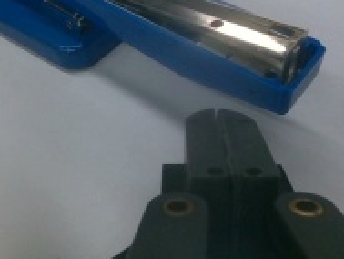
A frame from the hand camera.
(1) I wonder if the point at (88, 61) is further away from the camera than the stapler at (113, 10).
Solution: yes
(2) Depth-wise, which is further back, the point at (211, 126) or the point at (333, 88)?
Solution: the point at (333, 88)
(3) Please compute the straight-line distance between the stapler at (113, 10) and the point at (211, 126). [millimeters]
Solution: 67 mm
(4) Give me the direct distance from the point at (88, 61) to the point at (222, 13). [millimeters]
Solution: 63 mm
(5) How far away from the viewer does the point at (8, 221) sit (millimeters)?
Solution: 127 mm
(6) The point at (333, 88) and the point at (8, 221): distance (millimeters)?
Solution: 126 mm
(7) how far past the point at (268, 199) is the point at (222, 13), depth-wise
[millimeters]
Solution: 50 mm
